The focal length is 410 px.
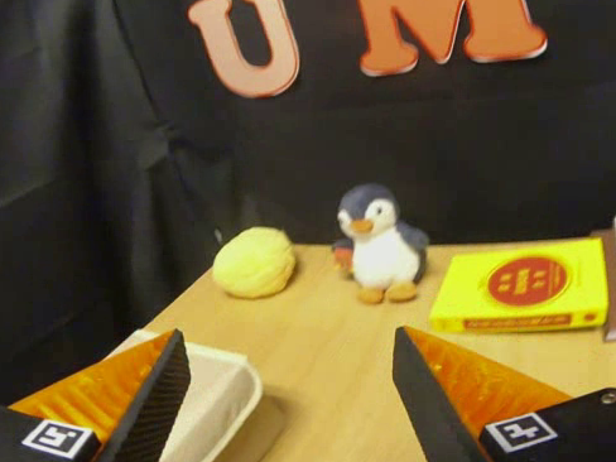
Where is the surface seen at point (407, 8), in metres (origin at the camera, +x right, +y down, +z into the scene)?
(0.194, -0.468, 0.651)

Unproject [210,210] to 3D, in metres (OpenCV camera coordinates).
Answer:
(-0.302, -0.069, 1.259)

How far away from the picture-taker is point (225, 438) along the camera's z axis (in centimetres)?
38.7

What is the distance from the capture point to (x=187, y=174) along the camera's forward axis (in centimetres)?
121.6

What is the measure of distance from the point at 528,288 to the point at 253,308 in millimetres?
509

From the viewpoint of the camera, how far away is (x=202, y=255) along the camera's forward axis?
1.294m

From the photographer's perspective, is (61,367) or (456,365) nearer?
(456,365)

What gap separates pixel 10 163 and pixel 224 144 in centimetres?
59.2

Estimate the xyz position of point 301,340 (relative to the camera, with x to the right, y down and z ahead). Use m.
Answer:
(-0.010, 0.219, 0.697)

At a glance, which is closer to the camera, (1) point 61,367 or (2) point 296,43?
(2) point 296,43

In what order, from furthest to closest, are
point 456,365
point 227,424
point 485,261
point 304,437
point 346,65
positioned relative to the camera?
1. point 346,65
2. point 485,261
3. point 304,437
4. point 227,424
5. point 456,365

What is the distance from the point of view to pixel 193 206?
1252 mm

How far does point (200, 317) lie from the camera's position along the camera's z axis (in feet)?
2.704

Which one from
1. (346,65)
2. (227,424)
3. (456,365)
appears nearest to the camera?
(456,365)

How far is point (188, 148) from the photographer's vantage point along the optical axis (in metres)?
1.173

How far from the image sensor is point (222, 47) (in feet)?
3.016

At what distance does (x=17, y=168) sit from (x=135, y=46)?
21.56 inches

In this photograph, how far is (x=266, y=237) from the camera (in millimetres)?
821

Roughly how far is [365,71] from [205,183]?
652 mm

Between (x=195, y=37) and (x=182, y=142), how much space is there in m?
0.365

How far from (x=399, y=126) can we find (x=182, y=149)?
2.223 feet

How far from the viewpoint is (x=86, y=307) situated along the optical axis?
1044 millimetres

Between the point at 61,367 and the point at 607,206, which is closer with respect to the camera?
the point at 607,206
